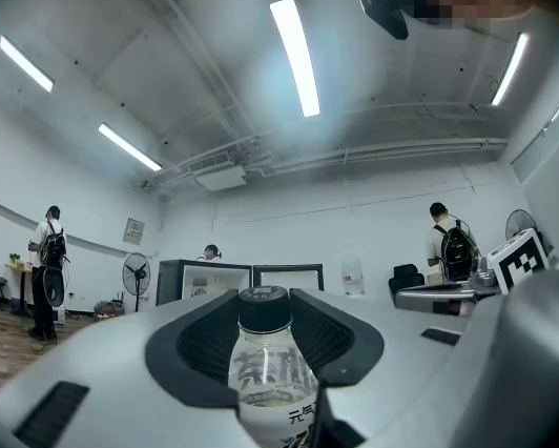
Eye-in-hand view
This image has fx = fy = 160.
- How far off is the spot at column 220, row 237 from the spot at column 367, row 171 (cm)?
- Just about 306.3cm.
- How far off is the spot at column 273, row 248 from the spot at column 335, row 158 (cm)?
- Just about 180.4cm.
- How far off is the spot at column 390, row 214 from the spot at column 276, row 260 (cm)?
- Just about 200.2cm.
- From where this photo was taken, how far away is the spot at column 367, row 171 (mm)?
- 2585mm or so.
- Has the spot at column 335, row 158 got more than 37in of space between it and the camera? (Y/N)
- Y.
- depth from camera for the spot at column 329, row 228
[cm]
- Close to 252.2cm.
